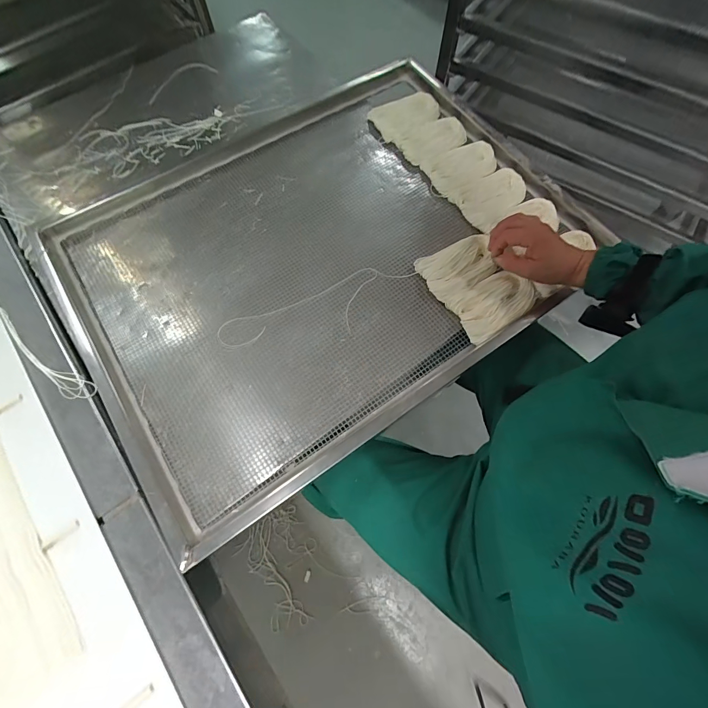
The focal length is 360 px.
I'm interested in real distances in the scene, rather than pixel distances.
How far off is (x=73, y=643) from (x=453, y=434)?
87.9 cm

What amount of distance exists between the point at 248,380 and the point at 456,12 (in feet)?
3.408

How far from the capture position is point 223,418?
51.9 centimetres

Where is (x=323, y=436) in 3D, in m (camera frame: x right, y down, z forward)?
(-0.043, 0.116, 0.505)

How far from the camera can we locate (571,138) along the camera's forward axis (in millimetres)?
1323

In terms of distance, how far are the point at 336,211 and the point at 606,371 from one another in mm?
510

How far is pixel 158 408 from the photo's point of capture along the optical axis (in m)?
0.519

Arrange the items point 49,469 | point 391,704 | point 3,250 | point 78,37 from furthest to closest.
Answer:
point 391,704, point 78,37, point 3,250, point 49,469

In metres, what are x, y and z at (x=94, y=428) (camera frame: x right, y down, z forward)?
(-0.351, 0.101, 0.487)

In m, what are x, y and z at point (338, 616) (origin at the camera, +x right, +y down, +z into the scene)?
(-0.042, 0.718, 0.985)

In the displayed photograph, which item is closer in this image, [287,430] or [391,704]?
[287,430]

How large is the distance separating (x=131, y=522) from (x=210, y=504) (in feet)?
0.306

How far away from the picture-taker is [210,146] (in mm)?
702

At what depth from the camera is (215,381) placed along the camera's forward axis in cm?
53.3

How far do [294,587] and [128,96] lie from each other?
1261mm

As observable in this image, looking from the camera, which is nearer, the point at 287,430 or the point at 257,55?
the point at 287,430

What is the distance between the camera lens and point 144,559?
1.420 feet

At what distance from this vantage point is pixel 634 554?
0.619 feet

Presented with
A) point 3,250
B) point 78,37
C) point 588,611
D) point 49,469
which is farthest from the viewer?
point 78,37

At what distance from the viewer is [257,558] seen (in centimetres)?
102.8

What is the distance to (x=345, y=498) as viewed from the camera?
526 mm

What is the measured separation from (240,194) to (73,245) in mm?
293

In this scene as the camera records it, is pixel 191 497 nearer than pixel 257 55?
Yes
